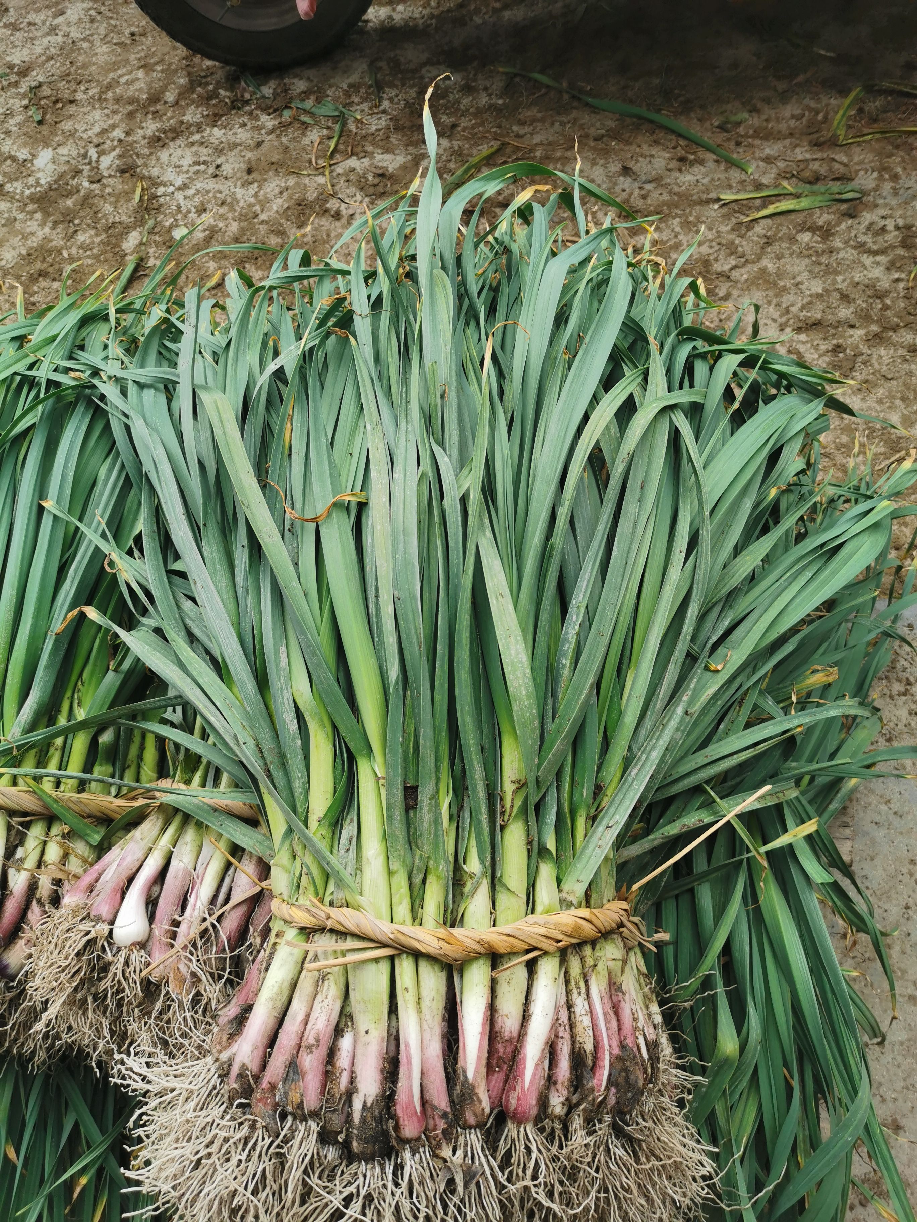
Q1. Not the length, the width: how wide is the green stalk near (369, 981) (millimetres)? A rough figure will do.
A1. 21 millimetres

Q2. Okay, and how long is the twisted straw rope near (470, 940) (millimetres)? A rough figure will do.
A2. 188 millimetres

Q3. What's your best estimate of how long the green stalk near (369, 981) is (millimetres)? A rough figure will do.
A3. 202 millimetres

Q4. What is the distance between the camera and the twisted straw rope near (470, 940) (millimetres)? A rough figure will do.
A4. 551 millimetres

Q5. Tell me how far into the scene the green stalk near (369, 981) sits, measured from the camera. Use millimetres. A rough figure will do.
A5. 555 millimetres

